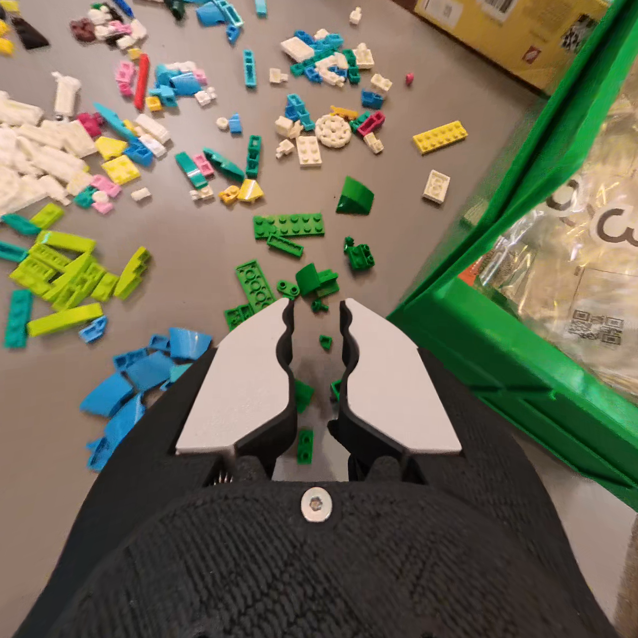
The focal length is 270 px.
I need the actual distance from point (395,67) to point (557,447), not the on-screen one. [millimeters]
309 millimeters
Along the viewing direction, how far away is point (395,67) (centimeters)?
23.5 centimeters
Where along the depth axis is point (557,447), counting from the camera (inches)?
5.6 inches
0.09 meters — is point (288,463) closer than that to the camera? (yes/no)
no
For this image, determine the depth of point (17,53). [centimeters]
18.6 centimeters
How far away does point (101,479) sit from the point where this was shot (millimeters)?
57 millimeters
